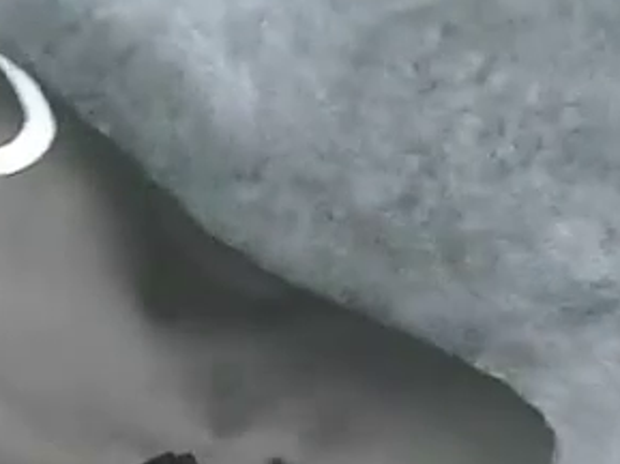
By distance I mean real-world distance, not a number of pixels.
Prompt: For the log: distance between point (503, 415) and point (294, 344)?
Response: About 38 mm.

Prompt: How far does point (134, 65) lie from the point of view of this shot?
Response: About 156 mm.

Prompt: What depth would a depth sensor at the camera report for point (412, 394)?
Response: About 156 mm.

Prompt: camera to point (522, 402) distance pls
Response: About 167 mm.

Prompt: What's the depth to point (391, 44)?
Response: About 156 mm.

